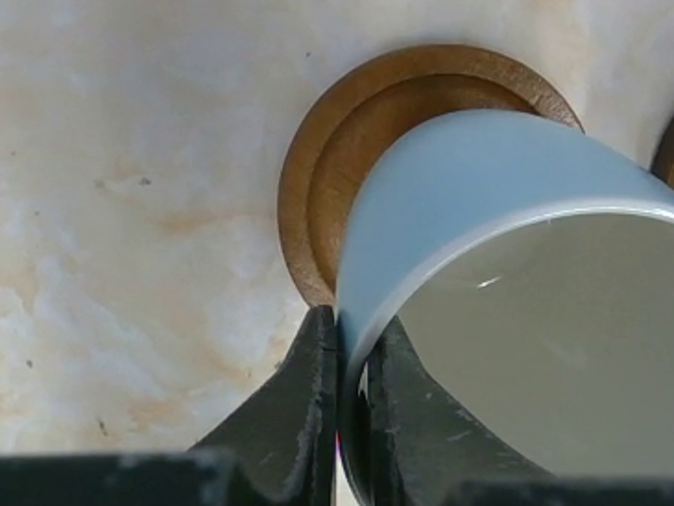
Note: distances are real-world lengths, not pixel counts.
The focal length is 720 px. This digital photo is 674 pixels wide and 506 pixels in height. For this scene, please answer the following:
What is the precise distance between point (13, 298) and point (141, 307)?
0.042m

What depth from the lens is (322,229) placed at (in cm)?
24.1

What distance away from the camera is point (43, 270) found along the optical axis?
0.243 metres

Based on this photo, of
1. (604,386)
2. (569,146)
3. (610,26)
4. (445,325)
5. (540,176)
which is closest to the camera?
(540,176)

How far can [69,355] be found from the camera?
25.3 centimetres

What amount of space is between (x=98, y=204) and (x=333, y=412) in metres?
0.168

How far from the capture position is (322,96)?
0.231 m

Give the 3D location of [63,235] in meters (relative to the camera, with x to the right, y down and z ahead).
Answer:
(-0.091, -0.006, 0.241)

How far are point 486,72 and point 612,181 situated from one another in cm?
11.6

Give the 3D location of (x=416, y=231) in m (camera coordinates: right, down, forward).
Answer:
(0.014, -0.004, 0.131)

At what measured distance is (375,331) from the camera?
12.0cm

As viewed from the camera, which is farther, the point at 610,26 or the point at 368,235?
the point at 610,26

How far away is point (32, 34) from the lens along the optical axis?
0.728 feet

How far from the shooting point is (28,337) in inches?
9.82

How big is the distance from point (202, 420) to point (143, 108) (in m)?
0.113

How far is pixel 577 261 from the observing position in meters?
0.199

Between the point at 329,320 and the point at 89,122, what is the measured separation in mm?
132

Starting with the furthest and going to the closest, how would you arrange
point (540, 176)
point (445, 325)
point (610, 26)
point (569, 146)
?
point (610, 26) → point (445, 325) → point (569, 146) → point (540, 176)

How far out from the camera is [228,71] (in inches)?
9.09

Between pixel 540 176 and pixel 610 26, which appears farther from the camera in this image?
pixel 610 26

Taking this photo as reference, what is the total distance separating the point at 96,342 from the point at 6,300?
3.3cm

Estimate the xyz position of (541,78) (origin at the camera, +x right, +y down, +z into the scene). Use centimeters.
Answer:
(6.7, -5.7, 23.2)
